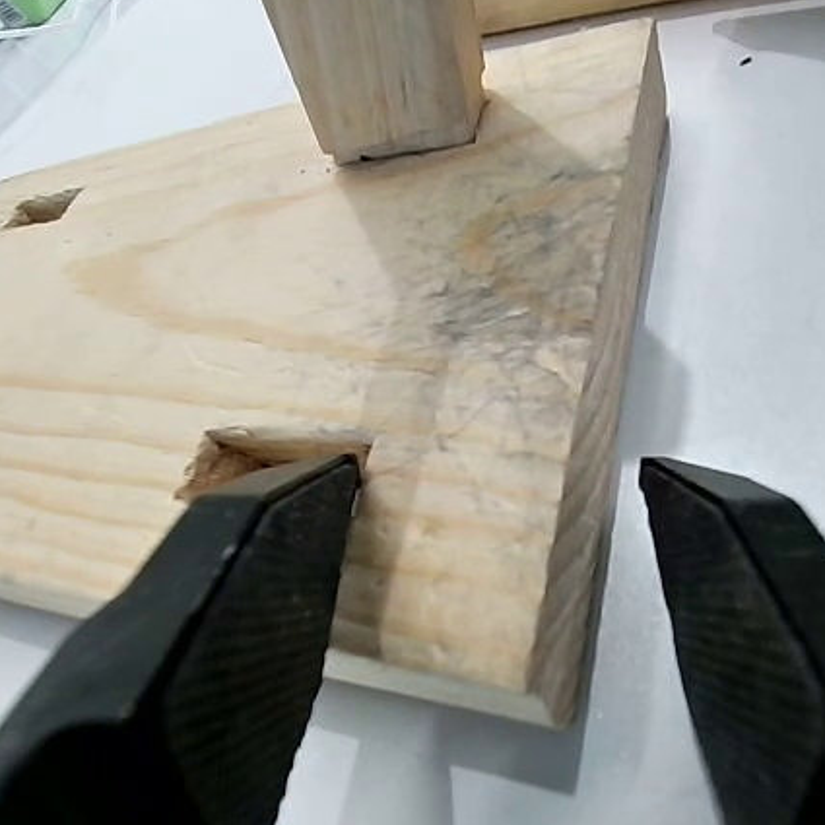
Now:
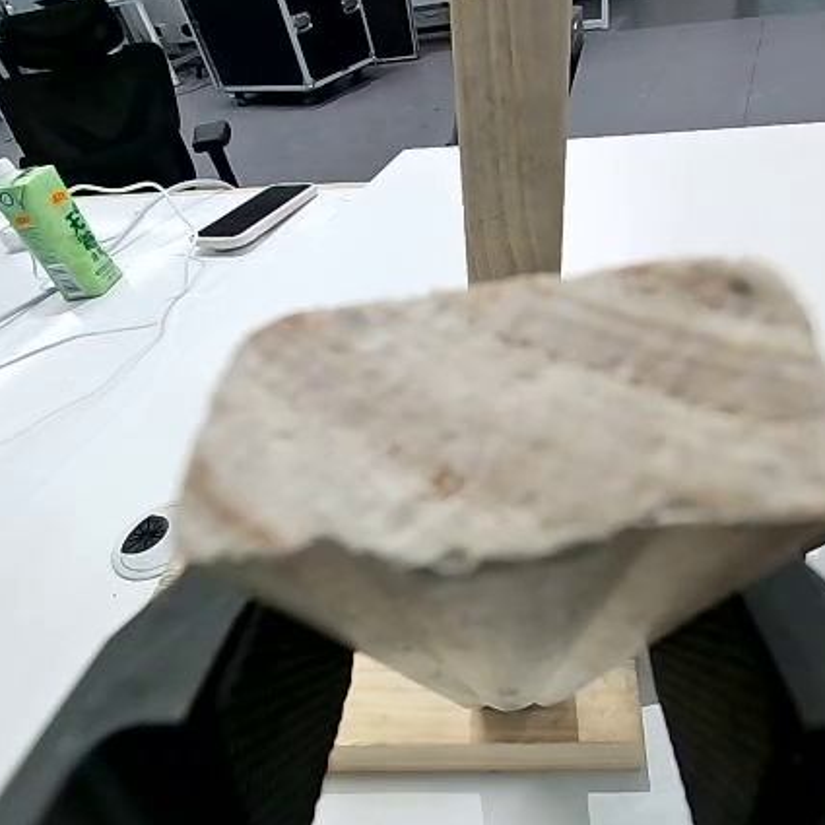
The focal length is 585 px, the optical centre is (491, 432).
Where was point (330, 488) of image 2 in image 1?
moved
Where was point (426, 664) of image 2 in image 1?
moved
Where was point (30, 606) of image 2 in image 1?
out of view
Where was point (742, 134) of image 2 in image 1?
out of view
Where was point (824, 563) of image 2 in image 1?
out of view
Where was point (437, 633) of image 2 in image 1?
moved
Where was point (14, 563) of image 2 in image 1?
out of view
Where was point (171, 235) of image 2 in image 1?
out of view
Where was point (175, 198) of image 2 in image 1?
out of view
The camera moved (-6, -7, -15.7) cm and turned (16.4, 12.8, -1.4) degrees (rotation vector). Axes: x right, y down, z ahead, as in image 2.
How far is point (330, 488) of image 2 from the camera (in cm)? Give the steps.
Match in image 1: it moved, so can't triangulate
Estimated depth: about 4.6 cm
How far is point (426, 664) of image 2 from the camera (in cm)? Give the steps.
Match in image 1: it moved, so can't triangulate
Estimated depth: about 7.7 cm
